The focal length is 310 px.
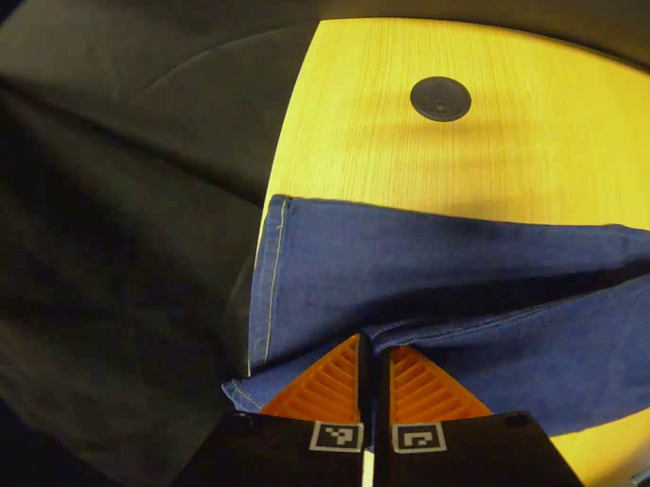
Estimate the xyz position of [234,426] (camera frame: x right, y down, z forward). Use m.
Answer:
(-0.029, 0.059, 0.069)

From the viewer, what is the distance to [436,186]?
16.5cm

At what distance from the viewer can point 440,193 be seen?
16.4cm

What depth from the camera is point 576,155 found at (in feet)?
0.469

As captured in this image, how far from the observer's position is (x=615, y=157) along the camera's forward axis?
13.4 centimetres

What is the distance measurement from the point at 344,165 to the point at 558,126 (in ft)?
0.503

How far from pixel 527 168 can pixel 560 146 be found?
37mm

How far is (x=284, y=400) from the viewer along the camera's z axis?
9.1 cm

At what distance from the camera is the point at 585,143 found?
14.1cm

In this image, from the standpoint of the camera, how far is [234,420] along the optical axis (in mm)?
72

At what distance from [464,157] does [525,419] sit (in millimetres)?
160

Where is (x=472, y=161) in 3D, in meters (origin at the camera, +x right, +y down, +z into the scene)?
(0.088, -0.056, 0.160)

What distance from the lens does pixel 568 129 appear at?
14.4 centimetres

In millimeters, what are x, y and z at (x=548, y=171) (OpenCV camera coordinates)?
(140, -50, 149)

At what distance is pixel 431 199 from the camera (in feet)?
0.542
